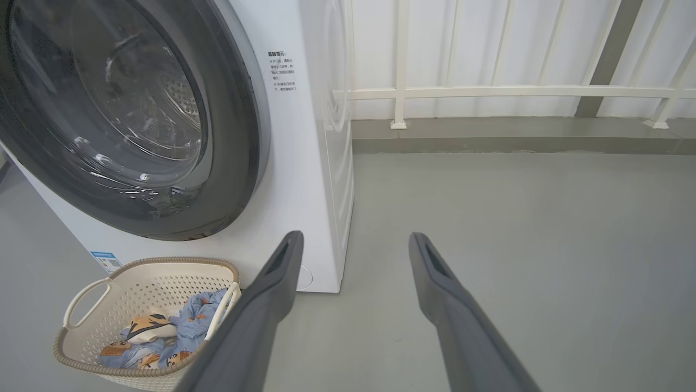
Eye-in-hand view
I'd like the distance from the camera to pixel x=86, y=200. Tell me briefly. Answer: The depth of pixel x=86, y=200 is 45.0 centimeters.
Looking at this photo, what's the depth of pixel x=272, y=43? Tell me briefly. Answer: Pixel x=272, y=43 lies at roughly 30.7 centimeters from the camera.
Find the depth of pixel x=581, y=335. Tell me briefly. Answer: Measured from the camera, pixel x=581, y=335 is 47.9 centimeters away.
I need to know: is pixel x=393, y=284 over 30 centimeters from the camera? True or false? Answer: true
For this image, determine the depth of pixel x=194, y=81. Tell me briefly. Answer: From where the picture was taken, pixel x=194, y=81 is about 32.3 centimeters away.
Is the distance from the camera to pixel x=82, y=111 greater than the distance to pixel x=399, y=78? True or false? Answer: false
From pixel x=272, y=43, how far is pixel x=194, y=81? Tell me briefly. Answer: A string stretched from pixel x=272, y=43 to pixel x=194, y=81 would measure 10.7 centimeters.
